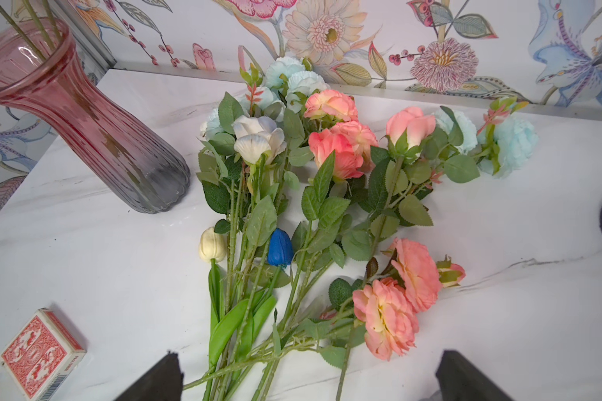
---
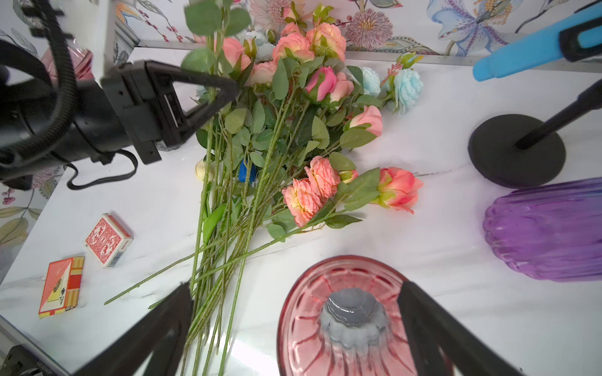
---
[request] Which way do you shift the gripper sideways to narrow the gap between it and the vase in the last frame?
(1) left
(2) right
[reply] (2) right
